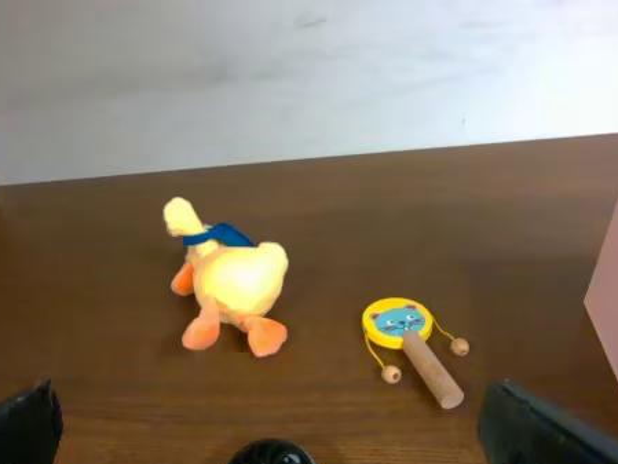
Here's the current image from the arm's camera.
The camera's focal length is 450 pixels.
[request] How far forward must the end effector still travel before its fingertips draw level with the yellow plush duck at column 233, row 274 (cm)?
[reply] Approximately 22.2 centimeters.
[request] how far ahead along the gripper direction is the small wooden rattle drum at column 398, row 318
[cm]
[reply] I'd say 20.2 centimeters.
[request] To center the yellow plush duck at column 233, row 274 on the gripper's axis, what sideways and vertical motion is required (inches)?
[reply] In the gripper's frame, pointing the fingers straight at the yellow plush duck at column 233, row 274 calls for a shift of 1.2 inches to the left and 3.6 inches down.
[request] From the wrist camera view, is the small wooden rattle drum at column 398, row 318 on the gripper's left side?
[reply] No
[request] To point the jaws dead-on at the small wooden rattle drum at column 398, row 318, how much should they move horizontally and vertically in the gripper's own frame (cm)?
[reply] You'd move 9.2 centimeters to the right and 11.9 centimeters down.
